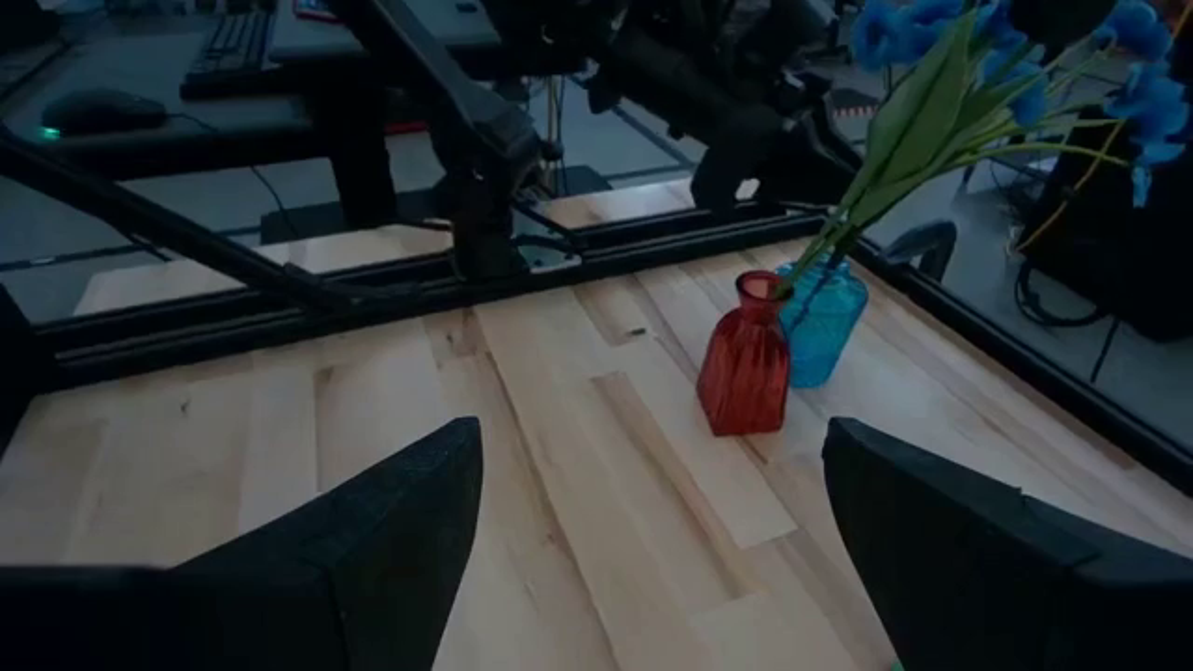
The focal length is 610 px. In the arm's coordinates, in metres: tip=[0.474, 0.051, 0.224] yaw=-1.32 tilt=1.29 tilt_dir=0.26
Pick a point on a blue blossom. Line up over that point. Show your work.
Blue blossom: at (1132, 28)
Spot straight below the gripper: below the picture
Error right in the picture ≈ 0.220 m
Error up in the picture ≈ 0.217 m
Picture right, in the arm's axes = (cos(yaw), sin(yaw)) = (cos(-1.32), sin(-1.32)) = (0.248, -0.969)
Picture up, in the arm's axes = (-sin(yaw), cos(yaw)) = (0.969, 0.248)
Move = error right × picture right + error up × picture up = 0.220 × (0.248, -0.969) + 0.217 × (0.969, 0.248) = (0.265, -0.159) m
New position = tip + move = (0.474, 0.051) + (0.265, -0.159) = (0.739, -0.108) m
Distance to move = √(0.265² + (-0.159)²) = 0.309 m
Lined up before the move (within 0.02 m)? 0.309 ≥ 0.02, so no
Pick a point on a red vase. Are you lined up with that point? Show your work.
Red vase: at (748, 356)
Spot straight below the gripper: below the picture
Error right in the picture ≈ 0.079 m
Error up in the picture ≈ 0.236 m
Picture right, in the arm's axes = (cos(yaw), sin(yaw)) = (cos(-1.32), sin(-1.32)) = (0.248, -0.969)
Picture up, in the arm's axes = (-sin(yaw), cos(yaw)) = (0.969, 0.248)
Move = error right × picture right + error up × picture up = 0.079 × (0.248, -0.969) + 0.236 × (0.969, 0.248) = (0.248, -0.018) m
New position = tip + move = (0.474, 0.051) + (0.248, -0.018) = (0.722, 0.033) m
Distance to move = √(0.248² + (-0.018)²) = 0.249 m
Lined up (within 0.02 m)? 0.249 ≥ 0.02, so no
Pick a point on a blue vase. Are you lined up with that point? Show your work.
Blue vase: at (817, 336)
Spot straight below the gripper: below the picture
Error right in the picture ≈ 0.138 m
Error up in the picture ≈ 0.275 m
Picture right, in the arm's axes = (cos(yaw), sin(yaw)) = (cos(-1.32), sin(-1.32)) = (0.248, -0.969)
Picture up, in the arm's axes = (-sin(yaw), cos(yaw)) = (0.969, 0.248)
Move = error right × picture right + error up × picture up = 0.138 × (0.248, -0.969) + 0.275 × (0.969, 0.248) = (0.301, -0.066) m
New position = tip + move = (0.474, 0.051) + (0.301, -0.066) = (0.775, -0.015) m
Distance to move = √(0.301² + (-0.066)²) = 0.308 m
Lined up (within 0.02 m)? 0.308 ≥ 0.02, so no
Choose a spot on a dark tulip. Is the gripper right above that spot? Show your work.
Dark tulip: at (1050, 30)
Spot straight below the gripper: below the picture
Error right in the picture ≈ 0.169 m
Error up in the picture ≈ 0.192 m
Picture right, in the arm's axes = (cos(yaw), sin(yaw)) = (cos(-1.32), sin(-1.32)) = (0.248, -0.969)
Picture up, in the arm's axes = (-sin(yaw), cos(yaw)) = (0.969, 0.248)
Move = error right × picture right + error up × picture up = 0.169 × (0.248, -0.969) + 0.192 × (0.969, 0.248) = (0.228, -0.116) m
New position = tip + move = (0.474, 0.051) + (0.228, -0.116) = (0.702, -0.065) m
Distance to move = √(0.228² + (-0.116)²) = 0.256 m
Lined up (within 0.02 m)? 0.256 ≥ 0.02, so no
